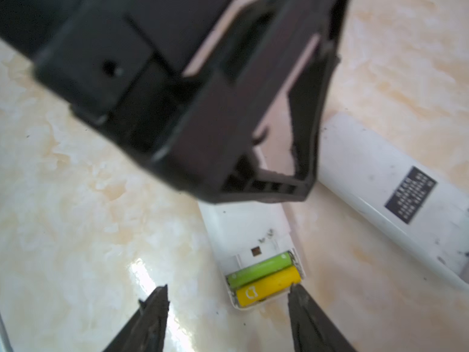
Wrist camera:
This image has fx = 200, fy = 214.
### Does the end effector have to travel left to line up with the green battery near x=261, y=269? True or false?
false

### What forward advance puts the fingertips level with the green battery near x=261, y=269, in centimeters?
3.0 centimeters

